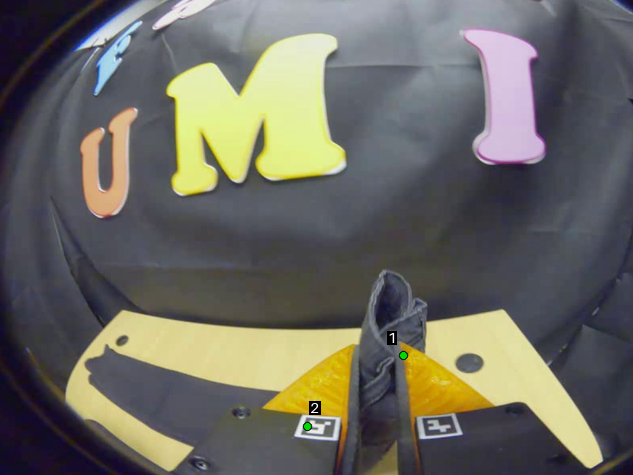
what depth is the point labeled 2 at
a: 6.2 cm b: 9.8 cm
a
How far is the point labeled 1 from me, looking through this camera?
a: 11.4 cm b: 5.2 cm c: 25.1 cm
a
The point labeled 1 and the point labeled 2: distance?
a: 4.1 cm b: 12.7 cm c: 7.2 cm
c
